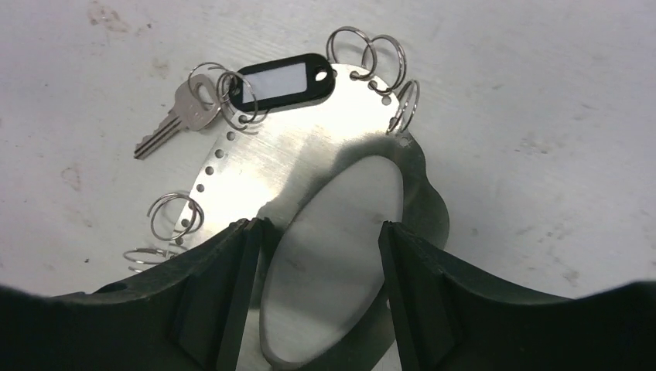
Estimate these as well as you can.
**From the camera, how far is the point at 602,85? A rough figure will do. Tell me briefly.**
6 inches from the camera.

**How much distance separates the camera from the point at 305,102? A rough figure will do. Tell me briefly.**
Depth: 6 inches.

**Tell me the distance from the viewpoint to the point at 404,107. A rough figure will do. Tell me briefly.**
Roughly 6 inches.

**How far away does the point at 371,40 sit from the point where this was shot? A rough figure will do. Tell me briefly.**
Around 6 inches.

**How far does the point at 429,97 lie from the point of view of this shot? A rough figure will do. Tell me briefly.**
It's roughly 6 inches from the lens.

**What's the distance to the point at 134,83 from the camera position? A rough figure will do. Tell me briefly.**
Around 6 inches.

